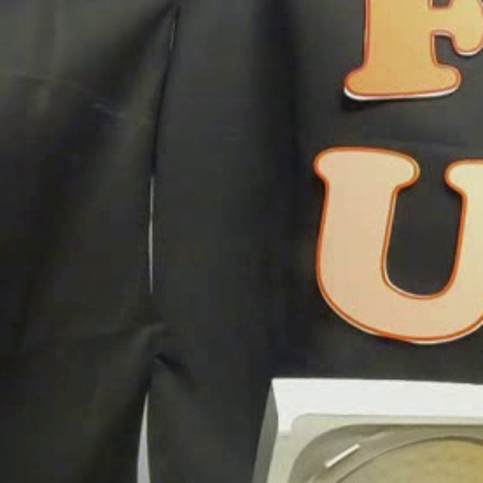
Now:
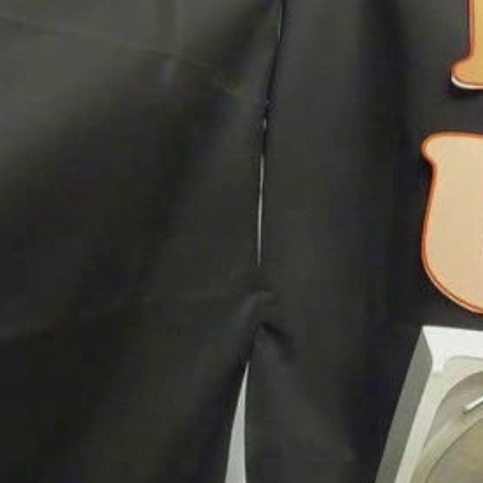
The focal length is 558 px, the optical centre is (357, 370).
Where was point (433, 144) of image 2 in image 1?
[325, 160]
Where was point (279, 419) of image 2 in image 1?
[184, 452]
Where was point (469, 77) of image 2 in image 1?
[363, 88]
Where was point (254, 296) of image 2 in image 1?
[147, 329]
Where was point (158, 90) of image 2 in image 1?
[34, 118]
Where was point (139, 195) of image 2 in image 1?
[15, 231]
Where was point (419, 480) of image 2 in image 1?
out of view
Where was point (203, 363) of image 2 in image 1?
[98, 399]
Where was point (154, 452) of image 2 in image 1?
out of view
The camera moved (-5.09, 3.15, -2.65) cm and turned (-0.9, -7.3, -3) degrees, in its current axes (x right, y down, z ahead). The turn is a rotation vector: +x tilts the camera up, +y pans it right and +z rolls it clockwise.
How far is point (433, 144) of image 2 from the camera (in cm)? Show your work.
In image 1: (325, 160)
Lens distortion: too large to triangulate
Depth ≈ 83.1 cm
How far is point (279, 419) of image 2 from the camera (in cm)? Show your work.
In image 1: (184, 452)
Lens distortion: too large to triangulate
Depth ≈ 102.1 cm
